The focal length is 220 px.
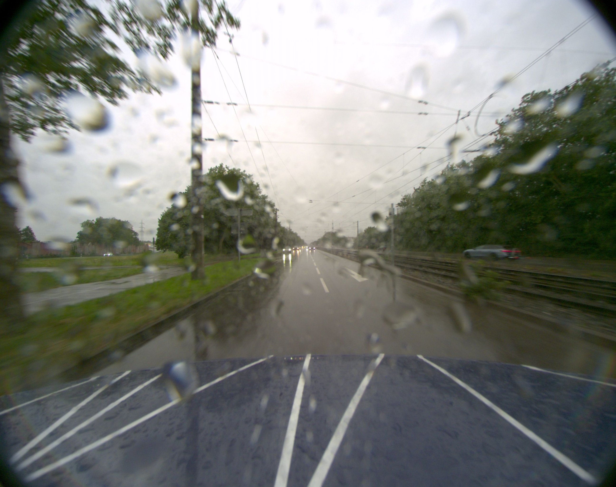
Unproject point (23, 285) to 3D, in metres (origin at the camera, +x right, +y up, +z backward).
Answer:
(-13.39, -1.87, -10.15)

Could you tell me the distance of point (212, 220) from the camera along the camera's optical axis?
3391cm

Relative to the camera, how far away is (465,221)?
34453 millimetres

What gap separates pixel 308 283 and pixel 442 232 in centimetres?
4085

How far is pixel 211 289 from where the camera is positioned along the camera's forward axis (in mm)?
7629

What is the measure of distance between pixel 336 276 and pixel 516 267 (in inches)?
521

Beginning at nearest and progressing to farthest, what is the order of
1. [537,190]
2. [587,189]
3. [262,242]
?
1. [587,189]
2. [537,190]
3. [262,242]

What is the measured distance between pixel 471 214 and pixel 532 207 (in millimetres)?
13158

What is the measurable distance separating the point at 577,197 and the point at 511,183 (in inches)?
202

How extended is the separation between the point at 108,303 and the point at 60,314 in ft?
3.86

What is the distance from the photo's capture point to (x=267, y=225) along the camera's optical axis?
46.4m

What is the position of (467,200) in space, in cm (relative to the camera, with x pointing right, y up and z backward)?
(2352, 669, -3223)

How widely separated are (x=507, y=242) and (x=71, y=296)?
39.3 metres

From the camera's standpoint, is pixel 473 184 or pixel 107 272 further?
pixel 473 184

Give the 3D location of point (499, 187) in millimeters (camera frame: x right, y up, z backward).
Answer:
(21552, 6668, -24496)

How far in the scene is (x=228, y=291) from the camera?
7.94m

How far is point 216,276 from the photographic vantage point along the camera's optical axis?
10622 millimetres

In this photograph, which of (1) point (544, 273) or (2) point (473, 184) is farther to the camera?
(2) point (473, 184)

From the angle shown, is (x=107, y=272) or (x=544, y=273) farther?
(x=107, y=272)

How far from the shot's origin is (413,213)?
45.7 metres

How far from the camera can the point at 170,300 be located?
20.0ft

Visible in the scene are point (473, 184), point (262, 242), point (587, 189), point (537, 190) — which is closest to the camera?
point (587, 189)

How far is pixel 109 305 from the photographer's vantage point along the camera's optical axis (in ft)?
20.4
